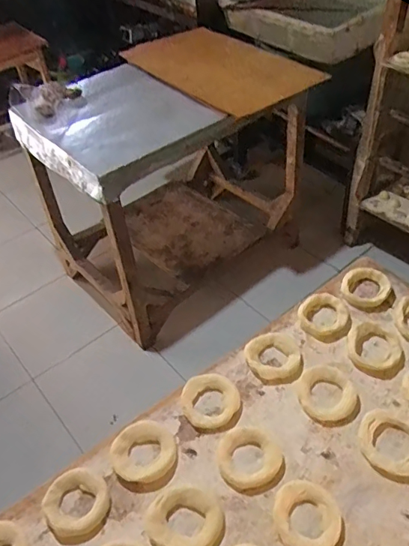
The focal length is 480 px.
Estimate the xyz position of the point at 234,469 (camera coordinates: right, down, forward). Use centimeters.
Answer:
(3.1, 20.3, 49.2)

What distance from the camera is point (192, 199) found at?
223.9cm

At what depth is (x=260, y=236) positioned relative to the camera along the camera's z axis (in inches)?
77.79

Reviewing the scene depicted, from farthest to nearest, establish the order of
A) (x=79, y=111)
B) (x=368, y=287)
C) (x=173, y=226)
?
1. (x=173, y=226)
2. (x=79, y=111)
3. (x=368, y=287)

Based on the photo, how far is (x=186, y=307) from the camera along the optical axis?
1.858 m

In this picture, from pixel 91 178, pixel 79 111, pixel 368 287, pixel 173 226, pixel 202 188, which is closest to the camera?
pixel 368 287

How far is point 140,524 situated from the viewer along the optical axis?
0.461 meters

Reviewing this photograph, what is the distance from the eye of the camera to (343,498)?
18.24 inches

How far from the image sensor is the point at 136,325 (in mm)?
1753

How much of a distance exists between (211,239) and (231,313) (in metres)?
0.318

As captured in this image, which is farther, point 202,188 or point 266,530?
point 202,188

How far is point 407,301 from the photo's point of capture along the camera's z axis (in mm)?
611

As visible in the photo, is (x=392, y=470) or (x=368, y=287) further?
(x=368, y=287)

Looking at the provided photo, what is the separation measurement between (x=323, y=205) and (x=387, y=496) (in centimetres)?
174.9

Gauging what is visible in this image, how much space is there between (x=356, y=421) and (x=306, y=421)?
0.054 metres

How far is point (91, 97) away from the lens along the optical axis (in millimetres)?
1718

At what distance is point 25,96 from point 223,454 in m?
1.543

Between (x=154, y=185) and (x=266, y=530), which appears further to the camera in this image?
(x=154, y=185)

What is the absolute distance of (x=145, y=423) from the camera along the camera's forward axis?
52.6cm

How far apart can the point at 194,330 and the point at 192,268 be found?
258 mm

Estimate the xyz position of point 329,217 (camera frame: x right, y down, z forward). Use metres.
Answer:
(0.559, -0.245, 2.124)

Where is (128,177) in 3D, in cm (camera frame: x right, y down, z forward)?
(-21.5, -27.0, 136.5)

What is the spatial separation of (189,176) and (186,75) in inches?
26.92
